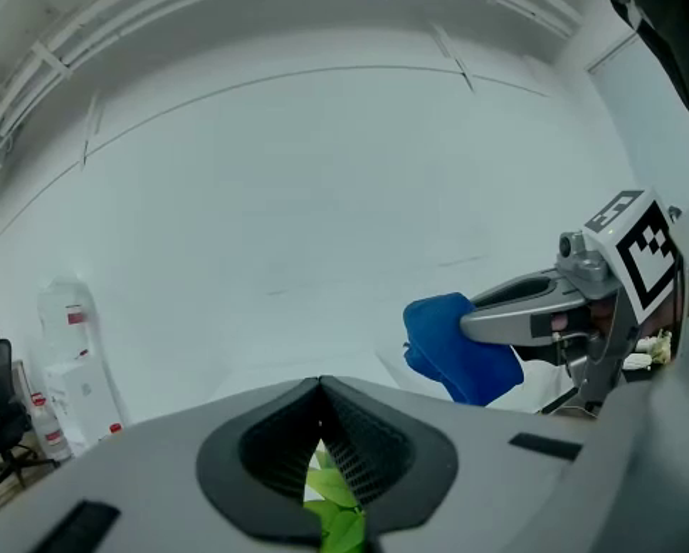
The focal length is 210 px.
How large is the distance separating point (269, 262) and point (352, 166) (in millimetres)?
530

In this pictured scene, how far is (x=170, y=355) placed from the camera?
0.80 metres

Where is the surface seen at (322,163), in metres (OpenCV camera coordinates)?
(-0.083, -0.474, 0.835)

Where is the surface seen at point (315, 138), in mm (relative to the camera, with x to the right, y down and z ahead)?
(-111, -592, 828)

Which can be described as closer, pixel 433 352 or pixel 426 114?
pixel 433 352

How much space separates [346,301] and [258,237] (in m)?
0.45

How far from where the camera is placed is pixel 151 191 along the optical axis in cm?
76.3

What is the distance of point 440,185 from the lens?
0.88 meters

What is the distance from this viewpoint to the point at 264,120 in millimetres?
805

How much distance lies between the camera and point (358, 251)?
863 mm

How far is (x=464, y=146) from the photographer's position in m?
0.89

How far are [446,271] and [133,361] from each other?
63.78 inches

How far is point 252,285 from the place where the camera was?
0.83 m

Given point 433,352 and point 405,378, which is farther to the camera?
point 405,378

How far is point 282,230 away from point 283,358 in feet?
1.77

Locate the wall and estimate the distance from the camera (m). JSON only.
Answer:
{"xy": [325, 200], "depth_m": 0.843}

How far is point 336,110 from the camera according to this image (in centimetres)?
82.9
